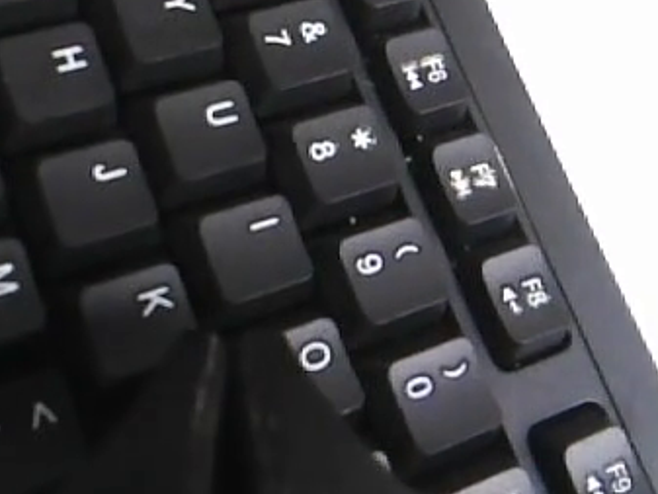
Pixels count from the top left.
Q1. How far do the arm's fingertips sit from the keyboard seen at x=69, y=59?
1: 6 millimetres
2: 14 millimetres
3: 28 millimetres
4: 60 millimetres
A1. 4

